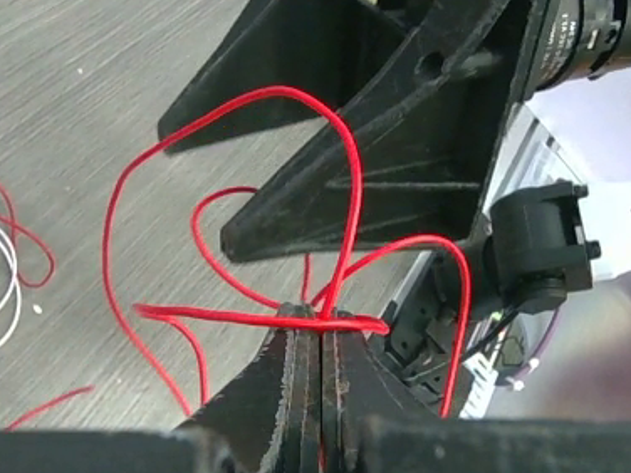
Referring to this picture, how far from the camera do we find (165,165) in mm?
471

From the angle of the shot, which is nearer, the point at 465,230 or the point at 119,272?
the point at 465,230

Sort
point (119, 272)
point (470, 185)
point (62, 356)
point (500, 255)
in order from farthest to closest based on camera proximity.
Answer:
point (500, 255)
point (119, 272)
point (62, 356)
point (470, 185)

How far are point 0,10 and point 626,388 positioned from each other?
2.217 ft

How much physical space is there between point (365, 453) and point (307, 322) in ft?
0.265

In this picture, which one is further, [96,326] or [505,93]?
[96,326]

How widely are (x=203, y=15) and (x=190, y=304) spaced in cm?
24.7

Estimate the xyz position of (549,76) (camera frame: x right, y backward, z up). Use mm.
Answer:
(84, -234, 57)

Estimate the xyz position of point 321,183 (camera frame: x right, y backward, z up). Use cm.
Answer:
(0.2, -19.3, 1.5)

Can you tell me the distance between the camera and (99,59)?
470mm

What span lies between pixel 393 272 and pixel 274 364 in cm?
46.7

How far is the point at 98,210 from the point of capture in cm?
43.0

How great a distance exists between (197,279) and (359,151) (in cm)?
28.5

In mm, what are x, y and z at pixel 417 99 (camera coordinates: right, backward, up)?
(28, -181, 38)

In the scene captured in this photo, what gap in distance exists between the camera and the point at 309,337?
115mm

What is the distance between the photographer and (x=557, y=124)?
2.580 ft

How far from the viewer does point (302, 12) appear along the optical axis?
0.786ft

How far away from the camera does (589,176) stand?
80.3cm

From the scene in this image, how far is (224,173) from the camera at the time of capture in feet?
1.630

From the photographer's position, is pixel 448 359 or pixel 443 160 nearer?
pixel 443 160

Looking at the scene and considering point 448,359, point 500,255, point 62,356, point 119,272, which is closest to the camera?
point 62,356

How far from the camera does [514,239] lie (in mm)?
484

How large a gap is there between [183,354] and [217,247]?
0.082m
